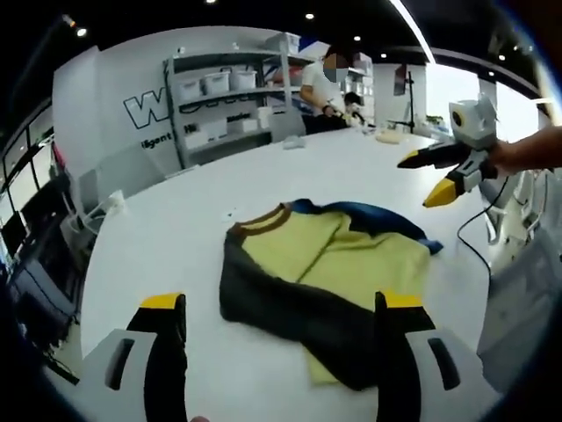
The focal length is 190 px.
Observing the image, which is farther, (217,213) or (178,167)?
(178,167)

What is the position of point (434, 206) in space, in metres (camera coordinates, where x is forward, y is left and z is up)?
(0.166, -0.174, 0.006)

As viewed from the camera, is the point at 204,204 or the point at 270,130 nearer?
the point at 204,204

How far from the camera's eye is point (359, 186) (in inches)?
20.93

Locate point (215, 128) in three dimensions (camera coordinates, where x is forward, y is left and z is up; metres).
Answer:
(2.053, 0.860, 1.021)

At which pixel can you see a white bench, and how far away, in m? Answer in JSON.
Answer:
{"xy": [176, 237], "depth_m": 0.395}

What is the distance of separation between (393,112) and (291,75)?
2942 millimetres

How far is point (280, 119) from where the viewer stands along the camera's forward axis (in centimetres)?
209.0

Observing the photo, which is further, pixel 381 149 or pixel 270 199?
pixel 381 149

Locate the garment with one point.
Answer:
(334,290)

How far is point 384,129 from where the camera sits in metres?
1.513

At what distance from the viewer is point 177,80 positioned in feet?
5.609

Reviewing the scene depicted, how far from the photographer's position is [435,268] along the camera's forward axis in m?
0.243

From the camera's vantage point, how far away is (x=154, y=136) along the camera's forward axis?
1.834m

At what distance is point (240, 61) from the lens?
6.634ft

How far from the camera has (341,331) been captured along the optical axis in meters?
0.178

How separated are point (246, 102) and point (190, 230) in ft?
9.050

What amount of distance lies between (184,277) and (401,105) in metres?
5.253

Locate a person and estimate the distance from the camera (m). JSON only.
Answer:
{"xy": [320, 92], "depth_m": 1.332}

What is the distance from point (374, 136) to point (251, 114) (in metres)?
1.810
